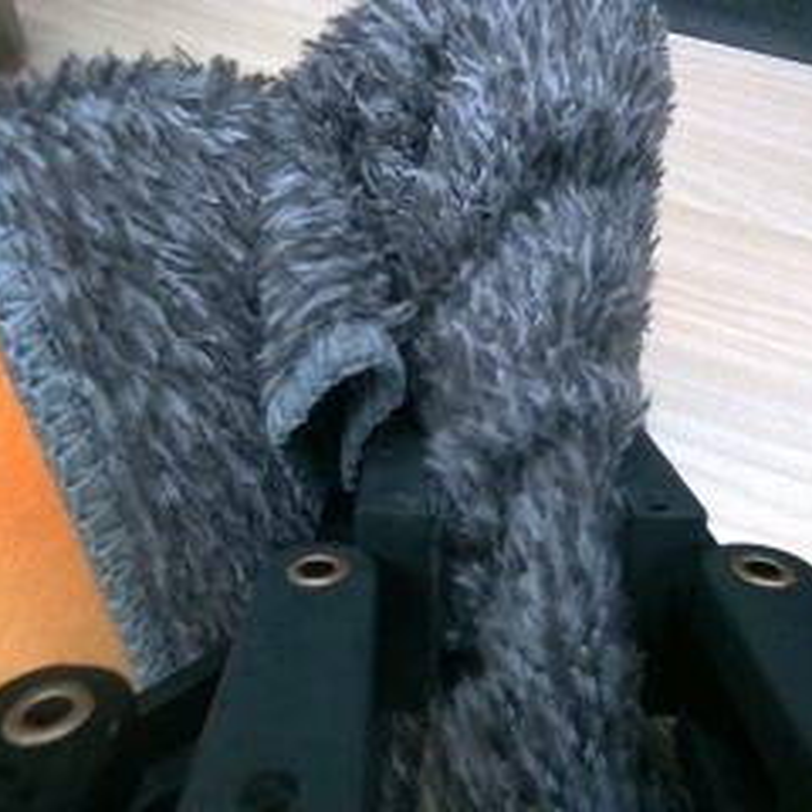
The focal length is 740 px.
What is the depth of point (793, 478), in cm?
23.6
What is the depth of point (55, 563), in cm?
10.6
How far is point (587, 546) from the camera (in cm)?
7.6
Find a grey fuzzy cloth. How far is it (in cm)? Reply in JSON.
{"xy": [296, 248], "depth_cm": 9.0}
